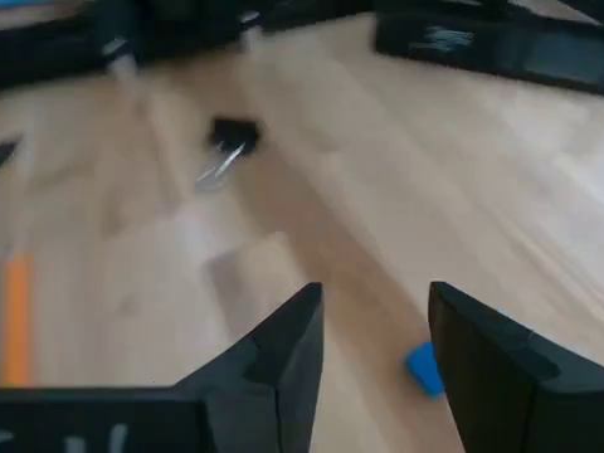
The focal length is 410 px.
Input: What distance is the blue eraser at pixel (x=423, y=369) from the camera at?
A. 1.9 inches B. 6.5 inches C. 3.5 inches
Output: B
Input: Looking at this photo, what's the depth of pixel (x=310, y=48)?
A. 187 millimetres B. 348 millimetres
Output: B
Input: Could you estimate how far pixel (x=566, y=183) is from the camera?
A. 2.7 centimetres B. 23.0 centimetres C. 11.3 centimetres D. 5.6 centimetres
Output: B
